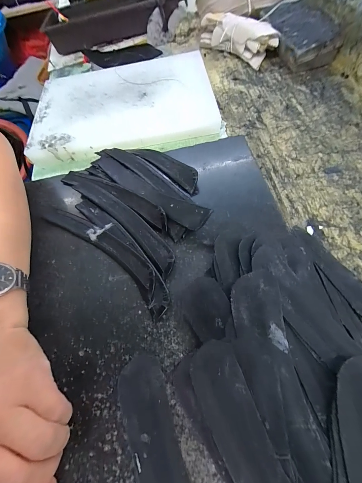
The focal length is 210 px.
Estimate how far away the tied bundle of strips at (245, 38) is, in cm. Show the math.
Edges: (204, 16), (276, 47)
Physical span ≈ 15.0 cm
Apparent span = sqrt((276 - 204)^2 + (47 - 16)^2) = 78 px
Distance from the camera = focal length * physical span / apparent span = 210 * 15.0 / 78 = 40.4 cm
